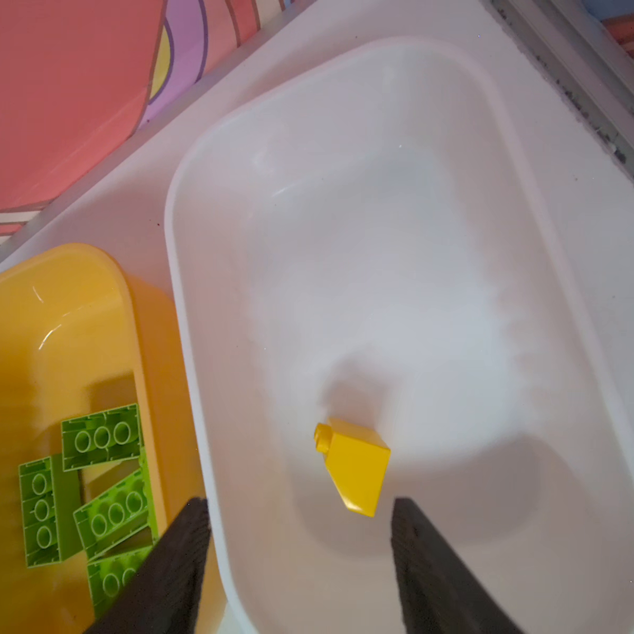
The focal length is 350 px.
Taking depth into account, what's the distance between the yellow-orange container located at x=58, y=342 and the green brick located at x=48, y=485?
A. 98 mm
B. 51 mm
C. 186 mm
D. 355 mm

A.

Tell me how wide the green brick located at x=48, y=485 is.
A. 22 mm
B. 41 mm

B.

